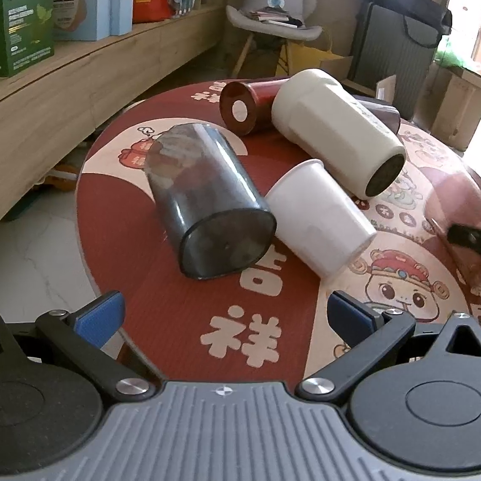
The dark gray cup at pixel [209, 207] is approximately 0.061 meters in width.
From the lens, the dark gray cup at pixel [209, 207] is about 0.167 meters away.
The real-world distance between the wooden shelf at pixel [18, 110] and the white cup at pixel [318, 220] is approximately 0.584 meters.
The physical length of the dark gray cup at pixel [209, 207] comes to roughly 0.111 meters.
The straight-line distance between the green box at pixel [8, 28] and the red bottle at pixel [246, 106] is 0.497 meters.
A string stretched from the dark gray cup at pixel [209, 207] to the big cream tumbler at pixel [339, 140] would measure 0.166 meters.
